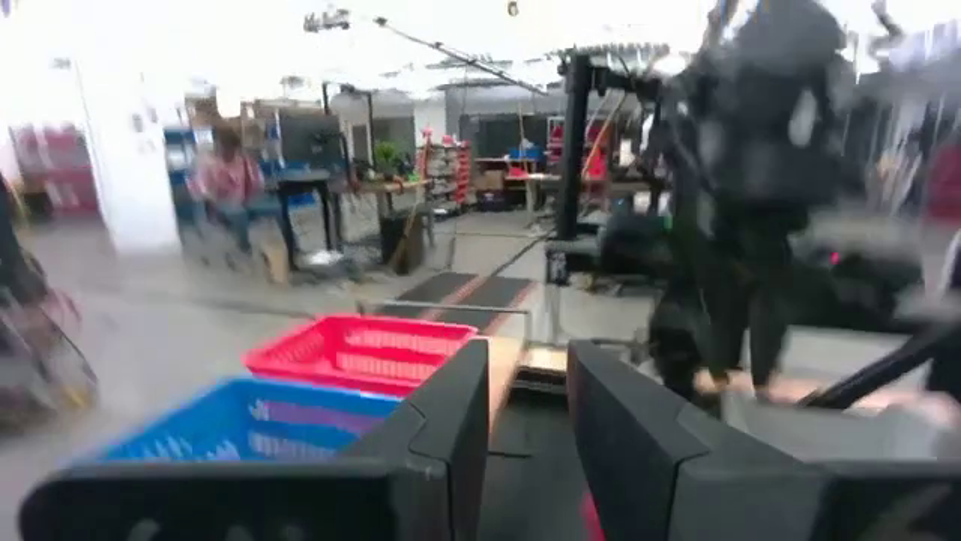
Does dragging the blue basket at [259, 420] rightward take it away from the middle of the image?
No.
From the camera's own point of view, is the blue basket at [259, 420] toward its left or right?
Left.
